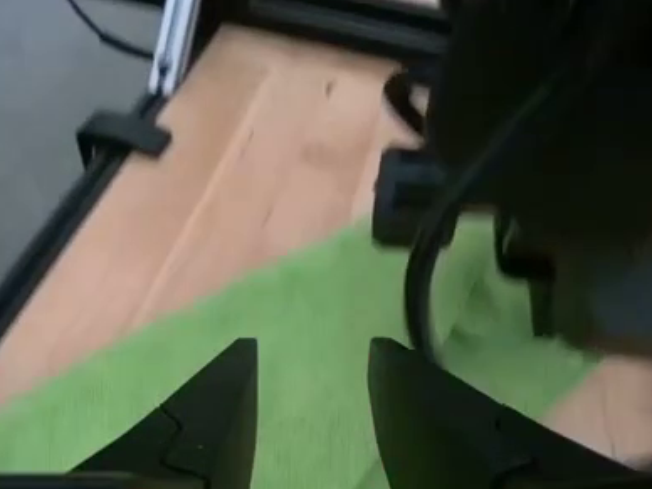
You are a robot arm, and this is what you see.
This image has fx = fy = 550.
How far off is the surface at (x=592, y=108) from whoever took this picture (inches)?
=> approximately 4.6 inches
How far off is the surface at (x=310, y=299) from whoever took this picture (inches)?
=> approximately 11.7 inches
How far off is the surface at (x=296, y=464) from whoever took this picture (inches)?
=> approximately 9.4 inches
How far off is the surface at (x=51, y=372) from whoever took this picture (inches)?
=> approximately 9.7 inches
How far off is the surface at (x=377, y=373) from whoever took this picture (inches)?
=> approximately 4.0 inches
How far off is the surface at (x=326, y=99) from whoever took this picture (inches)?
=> approximately 16.2 inches
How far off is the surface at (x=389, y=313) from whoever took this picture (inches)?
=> approximately 11.8 inches
